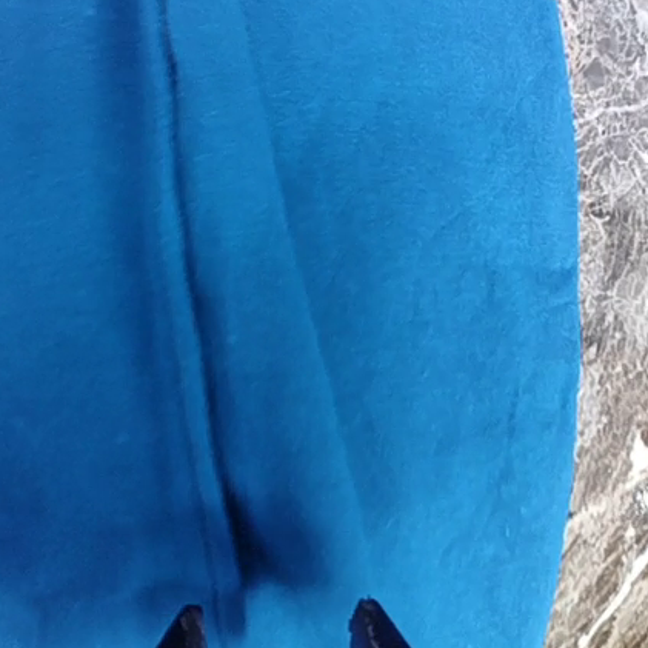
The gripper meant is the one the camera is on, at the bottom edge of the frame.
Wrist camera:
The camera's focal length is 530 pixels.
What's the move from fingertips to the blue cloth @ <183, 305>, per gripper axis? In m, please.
Left by 0.020 m, up by 0.051 m and forward by 0.038 m.
